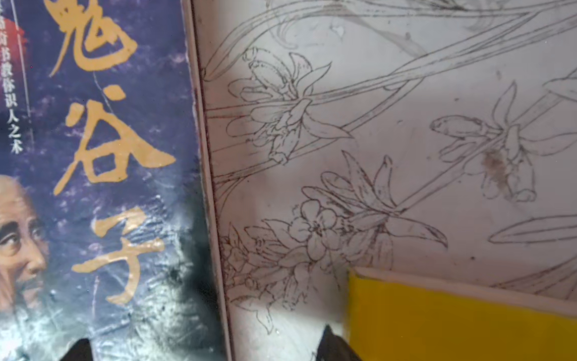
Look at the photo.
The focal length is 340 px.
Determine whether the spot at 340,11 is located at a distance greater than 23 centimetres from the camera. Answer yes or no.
No
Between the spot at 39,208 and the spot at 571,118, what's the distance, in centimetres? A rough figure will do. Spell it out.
Nineteen centimetres
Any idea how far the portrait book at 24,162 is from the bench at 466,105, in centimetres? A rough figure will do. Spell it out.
Seventeen centimetres
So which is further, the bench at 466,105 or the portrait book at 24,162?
The bench
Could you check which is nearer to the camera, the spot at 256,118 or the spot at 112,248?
The spot at 112,248
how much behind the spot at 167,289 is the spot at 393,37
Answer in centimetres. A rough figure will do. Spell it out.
Two centimetres
